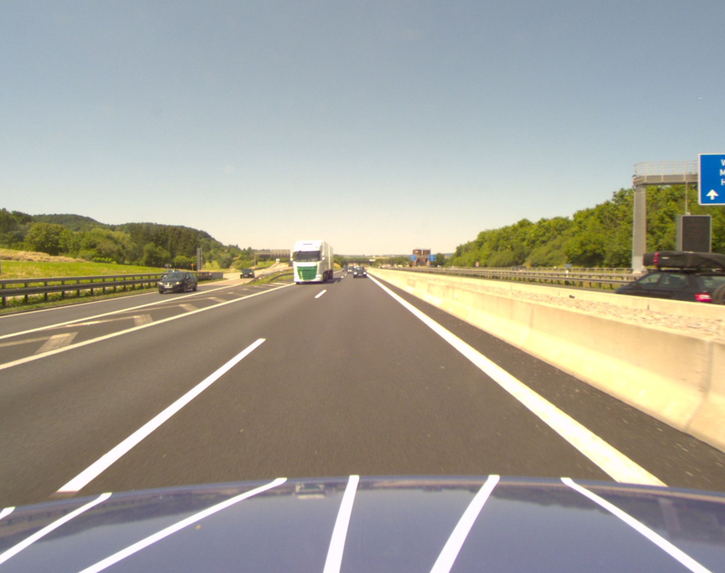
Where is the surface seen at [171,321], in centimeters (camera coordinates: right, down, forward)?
(-619, 112, 1328)

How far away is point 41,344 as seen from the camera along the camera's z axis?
9.77m

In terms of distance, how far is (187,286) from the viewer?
2759 centimetres

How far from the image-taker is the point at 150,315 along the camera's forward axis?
1516 centimetres

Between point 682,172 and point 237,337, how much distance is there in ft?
106

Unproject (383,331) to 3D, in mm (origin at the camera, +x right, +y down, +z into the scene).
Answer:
(489, 1087, 10374)

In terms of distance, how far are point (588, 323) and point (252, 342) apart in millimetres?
6661

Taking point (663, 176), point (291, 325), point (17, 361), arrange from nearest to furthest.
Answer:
point (17, 361) < point (291, 325) < point (663, 176)

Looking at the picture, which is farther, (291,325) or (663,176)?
(663,176)

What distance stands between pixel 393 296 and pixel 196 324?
35.3 feet

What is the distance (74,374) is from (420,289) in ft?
48.2

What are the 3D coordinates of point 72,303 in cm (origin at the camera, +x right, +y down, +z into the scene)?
(-1438, 80, 2024)

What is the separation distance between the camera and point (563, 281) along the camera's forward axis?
37375mm

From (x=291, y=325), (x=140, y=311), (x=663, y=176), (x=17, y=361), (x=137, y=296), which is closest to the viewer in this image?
(x=17, y=361)

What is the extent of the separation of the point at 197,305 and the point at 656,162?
30874 mm

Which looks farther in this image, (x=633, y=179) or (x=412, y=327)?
(x=633, y=179)

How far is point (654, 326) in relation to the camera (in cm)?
654

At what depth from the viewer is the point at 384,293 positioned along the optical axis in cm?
2304

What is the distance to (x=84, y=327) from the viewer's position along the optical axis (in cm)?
1248

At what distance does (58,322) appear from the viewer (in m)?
13.7

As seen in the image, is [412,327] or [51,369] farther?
[412,327]

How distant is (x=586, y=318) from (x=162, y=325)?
36.7 ft

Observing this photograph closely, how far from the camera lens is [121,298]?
24154mm
